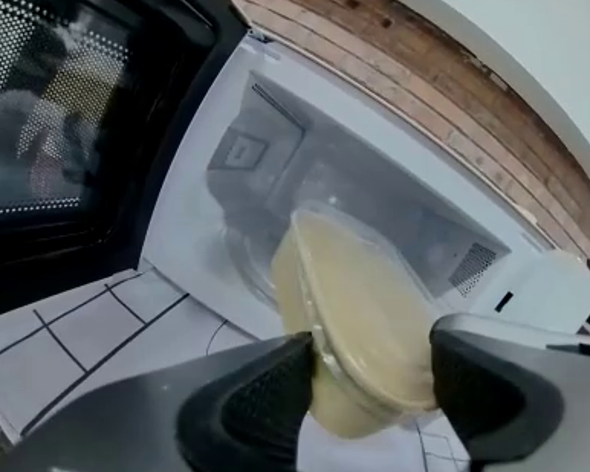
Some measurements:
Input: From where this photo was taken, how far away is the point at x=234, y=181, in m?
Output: about 0.352 meters
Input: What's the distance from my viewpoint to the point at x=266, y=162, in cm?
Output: about 40.8 centimeters
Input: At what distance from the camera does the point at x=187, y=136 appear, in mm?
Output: about 184 millimeters
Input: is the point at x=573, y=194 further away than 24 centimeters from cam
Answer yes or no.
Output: yes
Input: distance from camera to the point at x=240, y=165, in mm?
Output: about 348 millimeters
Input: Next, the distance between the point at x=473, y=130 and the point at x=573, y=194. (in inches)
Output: about 18.7 inches
